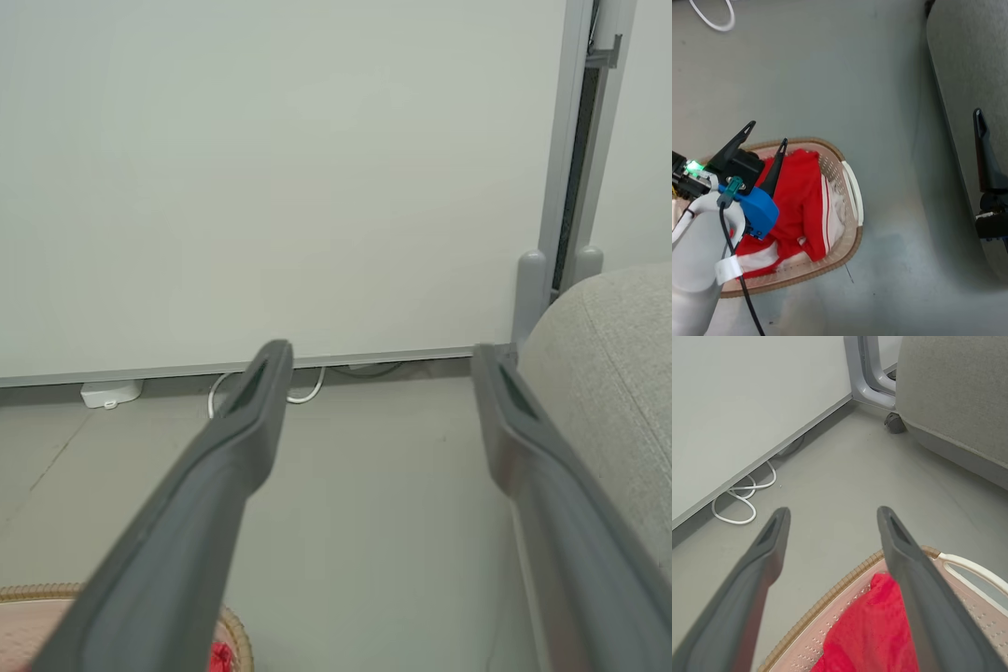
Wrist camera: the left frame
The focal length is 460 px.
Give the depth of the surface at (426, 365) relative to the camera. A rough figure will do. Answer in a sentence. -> From where the picture was taken, the surface at (426, 365) is about 82 cm away.
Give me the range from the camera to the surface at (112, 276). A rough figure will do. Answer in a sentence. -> The surface at (112, 276) appears at a camera distance of 69 cm.
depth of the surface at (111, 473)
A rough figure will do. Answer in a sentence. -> The surface at (111, 473) is at a depth of 72 cm.
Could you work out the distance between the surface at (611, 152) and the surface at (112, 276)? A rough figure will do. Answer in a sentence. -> The Euclidean distance from the surface at (611, 152) to the surface at (112, 276) measures 70 cm.
